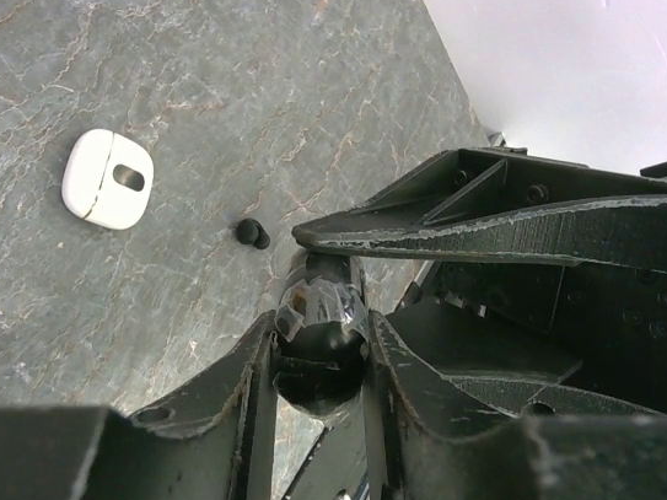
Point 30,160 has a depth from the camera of 25cm.
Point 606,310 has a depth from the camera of 15cm.
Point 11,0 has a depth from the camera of 26cm.
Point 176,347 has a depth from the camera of 29cm.
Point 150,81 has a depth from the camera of 32cm.
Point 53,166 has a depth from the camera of 26cm.
